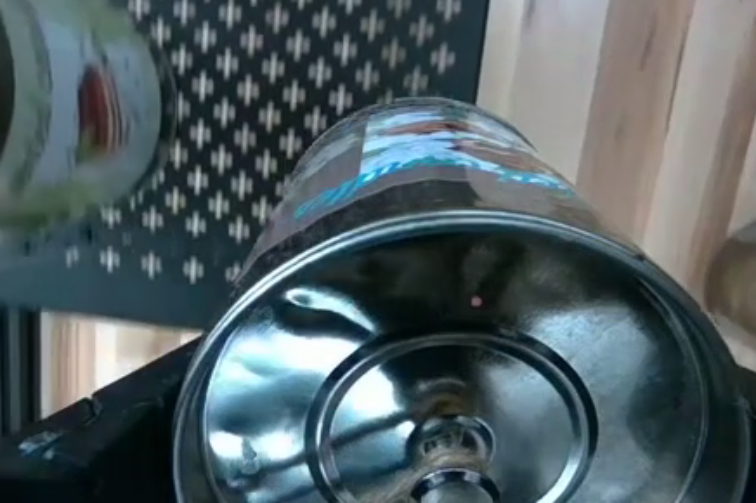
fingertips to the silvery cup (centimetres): 4.0
